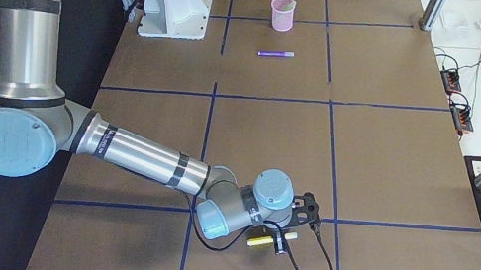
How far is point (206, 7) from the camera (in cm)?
147.1
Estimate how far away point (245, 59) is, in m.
1.348
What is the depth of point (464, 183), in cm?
107.2
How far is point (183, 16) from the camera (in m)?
1.438
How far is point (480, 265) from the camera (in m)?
0.940
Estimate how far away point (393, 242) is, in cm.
97.4
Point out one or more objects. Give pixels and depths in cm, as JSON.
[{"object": "pink mesh pen holder", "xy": [282, 11], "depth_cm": 138.7}, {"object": "purple highlighter pen", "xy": [261, 52], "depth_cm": 136.4}]
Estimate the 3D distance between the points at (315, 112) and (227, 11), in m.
0.597
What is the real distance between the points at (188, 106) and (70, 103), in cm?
52.3
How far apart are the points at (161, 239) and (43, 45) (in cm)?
61.0
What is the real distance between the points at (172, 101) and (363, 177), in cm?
66.4
